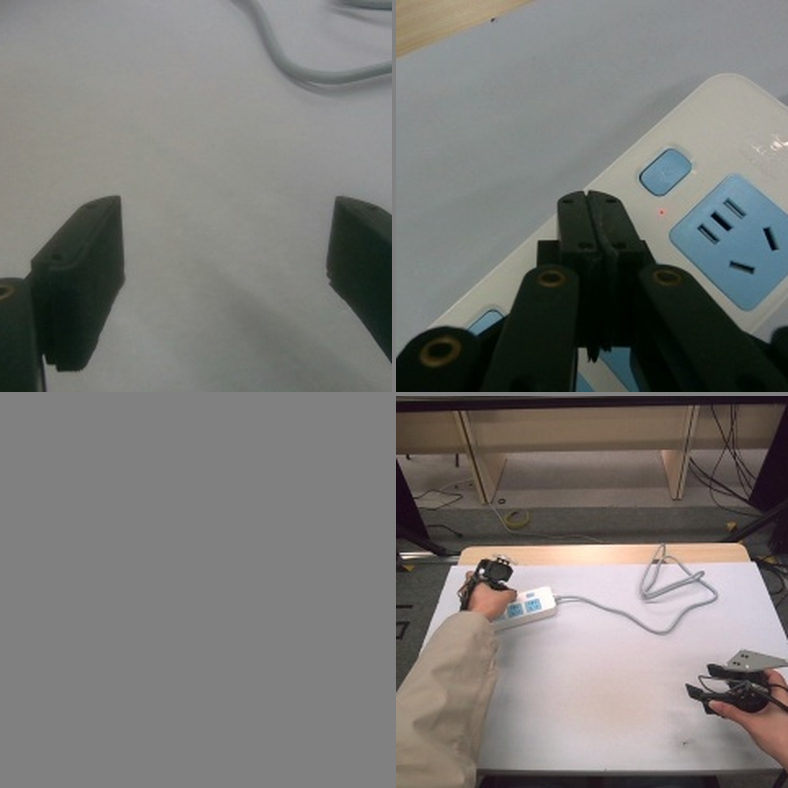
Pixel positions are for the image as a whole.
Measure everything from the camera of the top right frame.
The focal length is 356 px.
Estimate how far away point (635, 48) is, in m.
0.180
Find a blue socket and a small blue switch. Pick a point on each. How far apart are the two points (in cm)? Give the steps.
Blue socket: at (742, 239), depth ≈ 11.5 cm
Small blue switch: at (664, 172), depth ≈ 12.6 cm
Difference across the image ≈ 3.2 cm
Depth difference = 12.6 - 11.5 = 1.1 cm
Straight-line distance = sqrt(difference across the image^2 + depth difference^2) = sqrt(3.2^2 + 1.1^2) = 3.4 cm
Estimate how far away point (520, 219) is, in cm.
15.9
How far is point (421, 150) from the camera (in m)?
0.176
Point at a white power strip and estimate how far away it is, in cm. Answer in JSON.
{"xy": [751, 129], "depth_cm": 12.7}
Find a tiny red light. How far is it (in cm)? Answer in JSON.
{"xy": [661, 213], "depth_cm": 12.1}
